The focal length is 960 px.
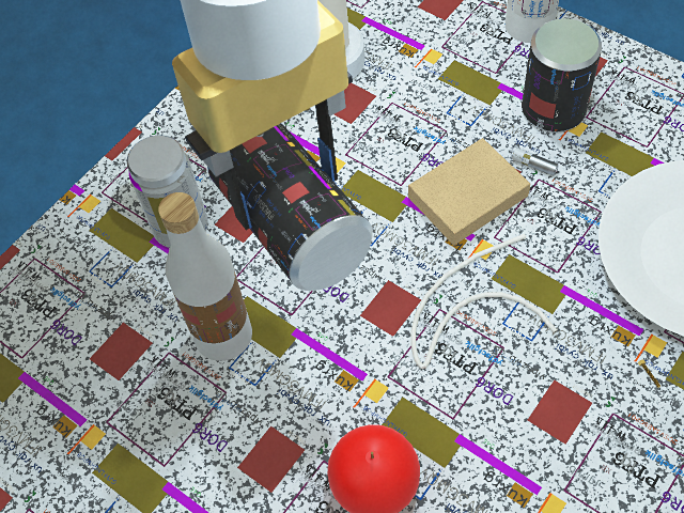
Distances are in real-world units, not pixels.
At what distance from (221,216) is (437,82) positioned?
30.6 cm

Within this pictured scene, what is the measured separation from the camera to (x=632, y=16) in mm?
2295

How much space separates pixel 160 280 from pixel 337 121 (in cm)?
27.9

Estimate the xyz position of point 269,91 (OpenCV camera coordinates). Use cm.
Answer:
(-4.2, -9.6, 56.0)

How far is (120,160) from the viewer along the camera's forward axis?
1.112 metres

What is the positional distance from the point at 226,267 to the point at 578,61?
0.435 metres

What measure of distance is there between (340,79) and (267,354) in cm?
44.3

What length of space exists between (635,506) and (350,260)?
404 millimetres

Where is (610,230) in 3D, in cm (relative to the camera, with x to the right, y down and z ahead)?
(27.9, -2.7, 100.1)

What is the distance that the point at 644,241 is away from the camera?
1.011 metres

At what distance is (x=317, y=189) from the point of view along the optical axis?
0.640 metres

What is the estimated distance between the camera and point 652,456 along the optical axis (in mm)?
894

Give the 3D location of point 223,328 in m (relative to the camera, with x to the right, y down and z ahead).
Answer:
(-0.112, 0.069, 0.918)

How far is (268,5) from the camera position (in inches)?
19.45

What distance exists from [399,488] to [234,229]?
0.362 meters

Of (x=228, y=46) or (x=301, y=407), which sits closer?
(x=228, y=46)

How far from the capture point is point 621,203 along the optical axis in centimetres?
101.7

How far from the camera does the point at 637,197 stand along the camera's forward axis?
3.363ft

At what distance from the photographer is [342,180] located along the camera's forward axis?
3.541ft
